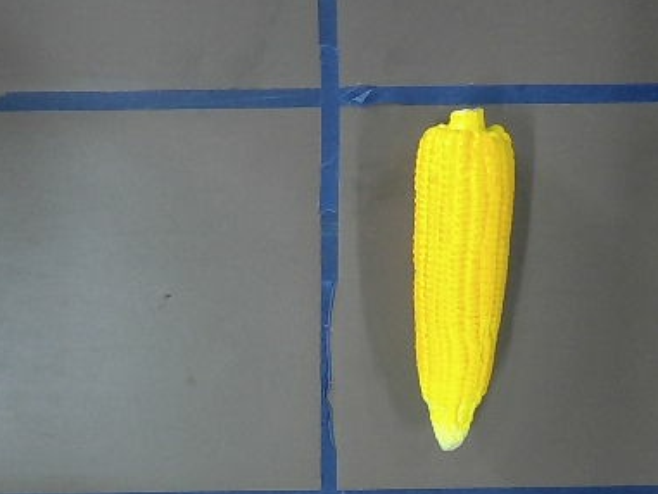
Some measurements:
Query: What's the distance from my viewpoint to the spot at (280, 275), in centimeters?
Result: 45.4 cm
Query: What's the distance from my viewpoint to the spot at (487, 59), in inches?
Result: 17.1 in
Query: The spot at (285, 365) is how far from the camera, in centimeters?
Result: 46.3 cm
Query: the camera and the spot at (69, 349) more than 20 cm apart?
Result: yes
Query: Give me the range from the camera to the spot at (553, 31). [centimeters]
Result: 43.2 cm
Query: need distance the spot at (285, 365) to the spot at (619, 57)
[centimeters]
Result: 24.7 cm
